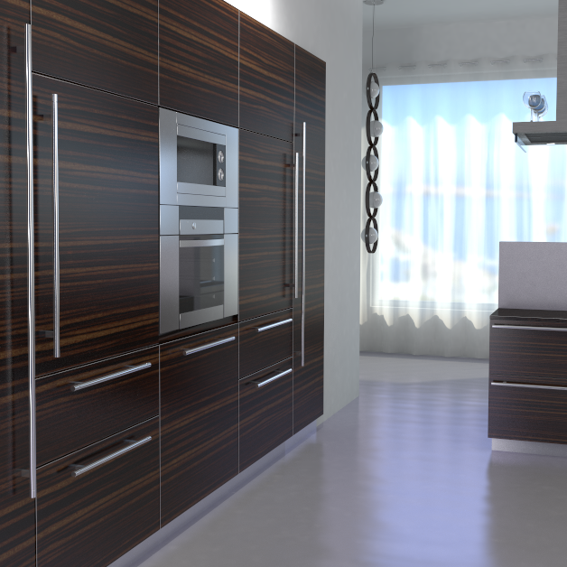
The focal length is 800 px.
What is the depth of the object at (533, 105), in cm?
547.8
